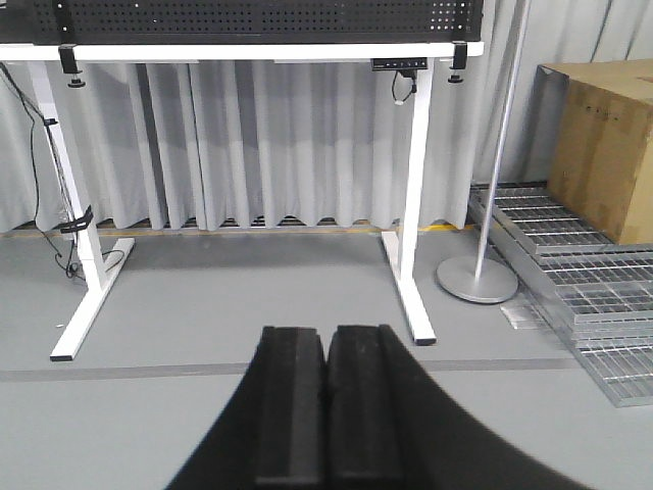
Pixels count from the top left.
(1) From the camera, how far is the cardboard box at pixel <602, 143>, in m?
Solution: Around 1.655 meters.
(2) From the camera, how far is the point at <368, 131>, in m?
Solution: Around 1.984 meters.
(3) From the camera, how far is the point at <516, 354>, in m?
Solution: Around 1.473 meters.
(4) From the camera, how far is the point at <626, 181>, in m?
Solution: Around 1.548 meters.
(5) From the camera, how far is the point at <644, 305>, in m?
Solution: Around 1.520 meters.
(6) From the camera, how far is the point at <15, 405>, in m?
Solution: Around 1.299 meters.
